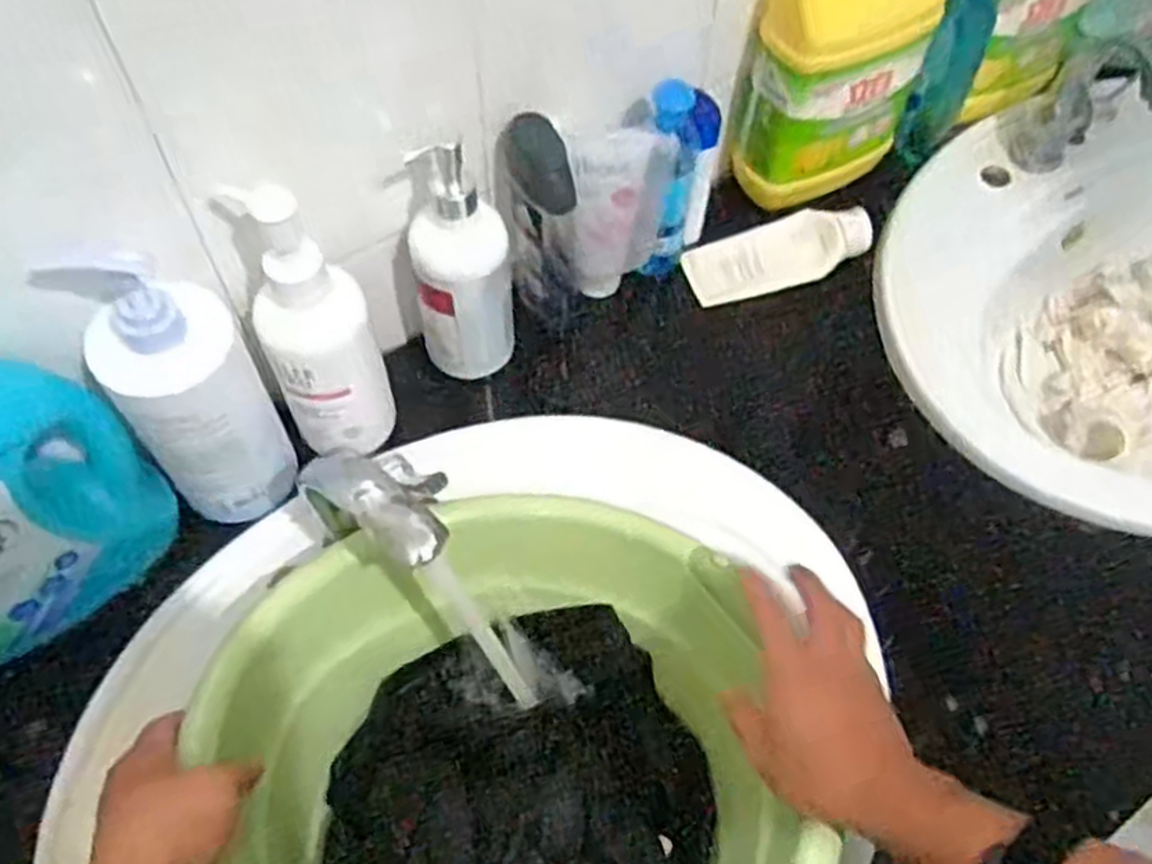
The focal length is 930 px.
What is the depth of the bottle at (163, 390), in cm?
58.3
